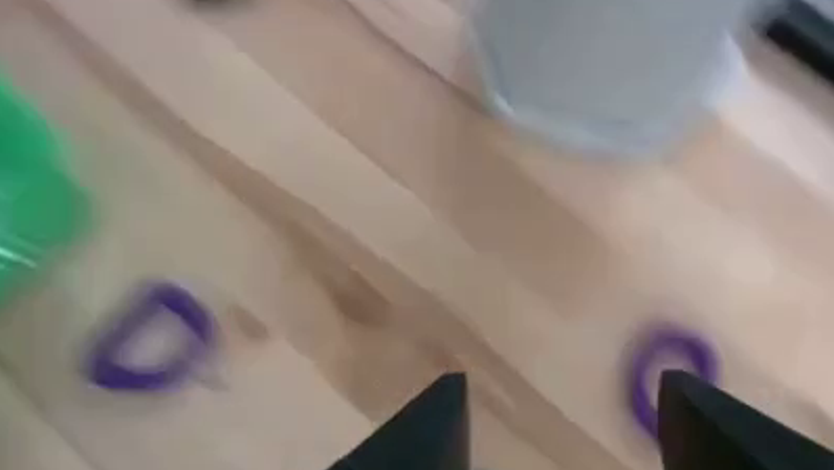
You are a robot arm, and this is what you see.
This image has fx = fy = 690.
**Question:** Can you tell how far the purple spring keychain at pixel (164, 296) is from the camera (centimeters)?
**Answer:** 29.4

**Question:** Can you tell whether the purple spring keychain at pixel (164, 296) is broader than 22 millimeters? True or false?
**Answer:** True.

